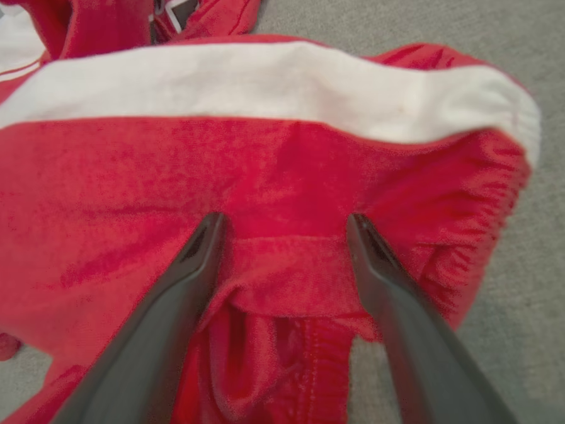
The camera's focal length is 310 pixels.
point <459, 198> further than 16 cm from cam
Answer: No
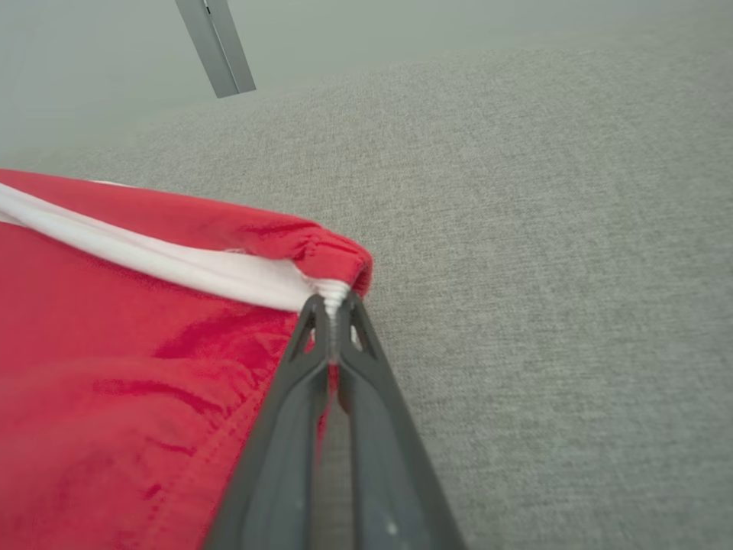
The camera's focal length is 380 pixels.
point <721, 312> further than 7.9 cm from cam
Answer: Yes
